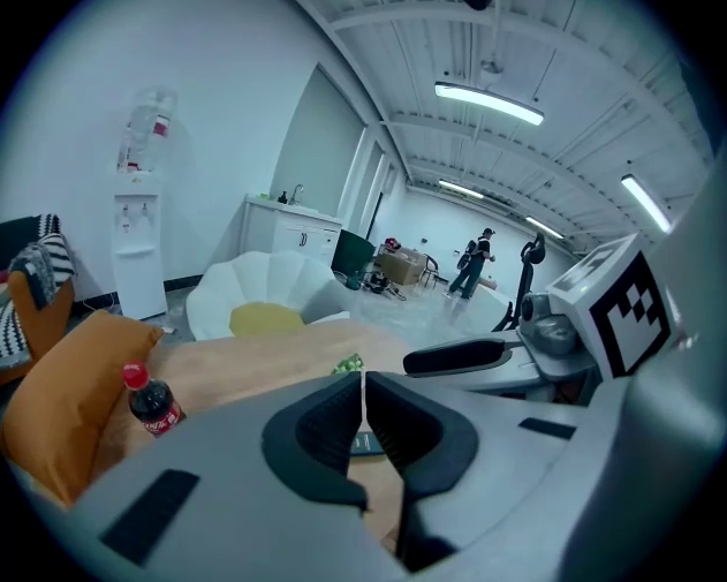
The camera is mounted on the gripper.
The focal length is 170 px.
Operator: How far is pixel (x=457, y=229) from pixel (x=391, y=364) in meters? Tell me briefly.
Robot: Pixel (x=457, y=229) and pixel (x=391, y=364) sit about 4.89m from each other.
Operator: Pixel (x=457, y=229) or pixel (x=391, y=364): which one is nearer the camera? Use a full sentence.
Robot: Out of pixel (x=457, y=229) and pixel (x=391, y=364), closest to the camera is pixel (x=391, y=364).
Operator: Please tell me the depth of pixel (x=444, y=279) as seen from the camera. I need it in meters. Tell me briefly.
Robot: Looking through the camera, pixel (x=444, y=279) is about 4.63m away.
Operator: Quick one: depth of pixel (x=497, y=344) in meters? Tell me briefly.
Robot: The camera's distance to pixel (x=497, y=344) comes out to 0.12m.
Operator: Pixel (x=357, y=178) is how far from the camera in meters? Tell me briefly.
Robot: The camera's distance to pixel (x=357, y=178) comes out to 2.62m.
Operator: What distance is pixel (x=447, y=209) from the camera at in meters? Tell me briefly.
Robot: In this image, the depth of pixel (x=447, y=209) is roughly 4.25m.
